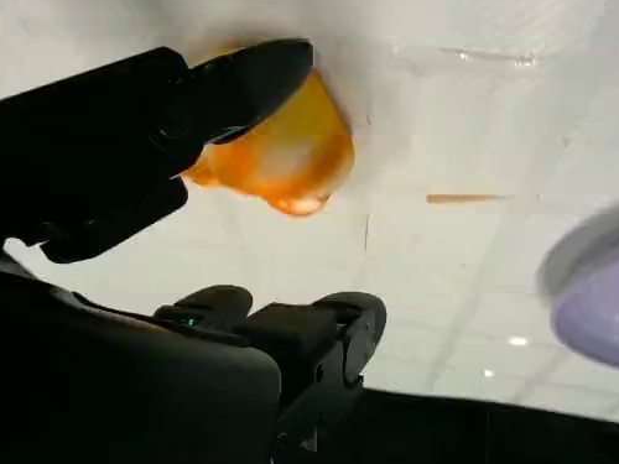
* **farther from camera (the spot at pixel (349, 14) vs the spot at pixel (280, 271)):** The spot at pixel (280, 271)
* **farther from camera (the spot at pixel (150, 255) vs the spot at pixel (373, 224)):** The spot at pixel (150, 255)
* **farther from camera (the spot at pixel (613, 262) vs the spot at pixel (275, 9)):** The spot at pixel (613, 262)
